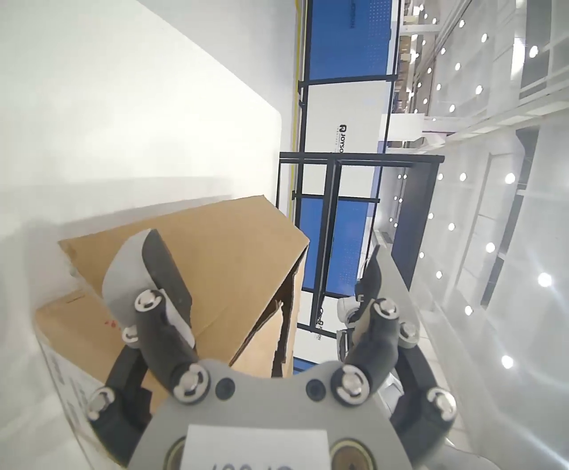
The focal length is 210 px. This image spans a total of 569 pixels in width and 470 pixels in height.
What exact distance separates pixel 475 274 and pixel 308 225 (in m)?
4.22

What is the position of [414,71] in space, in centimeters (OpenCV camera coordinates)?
(283.0, -331.5, 395.9)

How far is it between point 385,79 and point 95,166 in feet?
10.14

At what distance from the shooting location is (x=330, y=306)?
132.35 inches

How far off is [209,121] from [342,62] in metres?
2.92

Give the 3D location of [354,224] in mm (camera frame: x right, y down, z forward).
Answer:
(1120, -197, 2859)

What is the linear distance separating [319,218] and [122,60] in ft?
9.80

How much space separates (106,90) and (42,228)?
12.8cm

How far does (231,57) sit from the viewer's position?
1332 mm

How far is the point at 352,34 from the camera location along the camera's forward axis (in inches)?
88.43

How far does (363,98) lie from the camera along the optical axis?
243.2 centimetres

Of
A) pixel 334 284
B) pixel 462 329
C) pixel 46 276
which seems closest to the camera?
pixel 46 276

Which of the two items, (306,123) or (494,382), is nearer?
(306,123)

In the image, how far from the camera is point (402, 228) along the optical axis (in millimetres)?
901

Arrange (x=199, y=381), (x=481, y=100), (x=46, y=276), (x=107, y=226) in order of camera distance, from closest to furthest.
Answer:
(x=199, y=381) < (x=46, y=276) < (x=107, y=226) < (x=481, y=100)

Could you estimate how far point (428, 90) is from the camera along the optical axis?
13.592ft

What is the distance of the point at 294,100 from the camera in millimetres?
2534

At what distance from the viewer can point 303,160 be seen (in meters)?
0.80

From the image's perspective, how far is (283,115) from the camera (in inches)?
90.29

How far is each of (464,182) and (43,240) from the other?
684.6 centimetres

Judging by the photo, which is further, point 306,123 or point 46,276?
point 306,123

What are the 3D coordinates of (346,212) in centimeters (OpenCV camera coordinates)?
(100.5, -34.7, 285.9)

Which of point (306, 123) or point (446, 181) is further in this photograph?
point (446, 181)
